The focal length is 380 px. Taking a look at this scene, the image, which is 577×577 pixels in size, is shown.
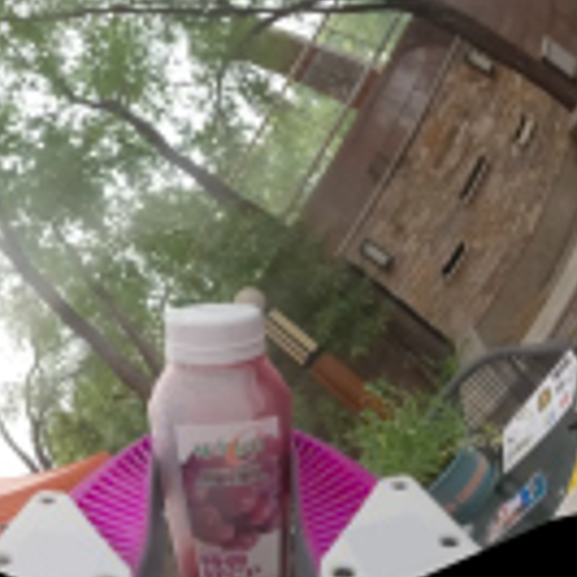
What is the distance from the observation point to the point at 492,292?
292.4cm

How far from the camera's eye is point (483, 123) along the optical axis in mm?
2845

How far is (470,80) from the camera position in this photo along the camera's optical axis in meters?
2.83

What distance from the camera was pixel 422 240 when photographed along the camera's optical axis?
10.222 ft

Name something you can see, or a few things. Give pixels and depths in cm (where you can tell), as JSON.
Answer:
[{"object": "brown building", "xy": [470, 149], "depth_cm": 291.4}, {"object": "bottle", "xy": [219, 453]}]

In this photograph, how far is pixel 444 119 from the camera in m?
2.97

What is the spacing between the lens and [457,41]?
9.167 ft

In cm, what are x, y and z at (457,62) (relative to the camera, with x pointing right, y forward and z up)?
(172.9, 284.7, 208.7)

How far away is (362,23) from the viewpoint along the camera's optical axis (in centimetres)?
307.2

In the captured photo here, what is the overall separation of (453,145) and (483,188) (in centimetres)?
46.0

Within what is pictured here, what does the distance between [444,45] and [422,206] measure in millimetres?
1676

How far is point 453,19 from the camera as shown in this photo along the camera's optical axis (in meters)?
2.73

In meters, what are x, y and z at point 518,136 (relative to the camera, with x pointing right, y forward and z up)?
(2.165, 2.731, 1.322)
